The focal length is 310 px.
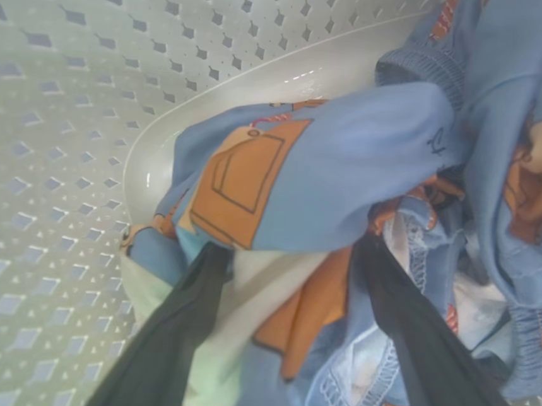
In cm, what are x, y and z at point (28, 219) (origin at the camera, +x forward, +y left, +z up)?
(10.4, 7.6, -0.5)

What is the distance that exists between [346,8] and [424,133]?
0.067 metres

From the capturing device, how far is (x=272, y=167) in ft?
0.286

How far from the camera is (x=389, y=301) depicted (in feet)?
0.249

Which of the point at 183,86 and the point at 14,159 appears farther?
the point at 183,86

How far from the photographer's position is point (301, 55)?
144 millimetres

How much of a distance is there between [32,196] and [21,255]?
0.061 feet

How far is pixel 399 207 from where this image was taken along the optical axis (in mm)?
94

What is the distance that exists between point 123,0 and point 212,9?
0.027 metres

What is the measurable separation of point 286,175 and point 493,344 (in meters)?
0.106

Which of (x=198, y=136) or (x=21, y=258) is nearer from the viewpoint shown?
(x=21, y=258)

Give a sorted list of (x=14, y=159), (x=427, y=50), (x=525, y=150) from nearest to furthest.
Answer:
(x=525, y=150)
(x=14, y=159)
(x=427, y=50)

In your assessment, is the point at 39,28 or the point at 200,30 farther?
the point at 200,30

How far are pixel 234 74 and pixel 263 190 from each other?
77 mm

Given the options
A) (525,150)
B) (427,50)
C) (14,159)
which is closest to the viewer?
(525,150)

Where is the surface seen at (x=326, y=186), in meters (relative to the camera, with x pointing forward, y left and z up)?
(0.080, -0.015, 0.004)

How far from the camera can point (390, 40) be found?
0.145 metres

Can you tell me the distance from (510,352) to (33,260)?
0.172 metres

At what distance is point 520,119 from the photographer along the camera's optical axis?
0.076 metres

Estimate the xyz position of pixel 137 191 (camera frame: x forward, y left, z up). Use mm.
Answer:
(139, 57, 4)

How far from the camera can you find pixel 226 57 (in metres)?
0.126

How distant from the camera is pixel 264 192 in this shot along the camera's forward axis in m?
0.085

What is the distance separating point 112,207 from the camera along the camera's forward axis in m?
0.132
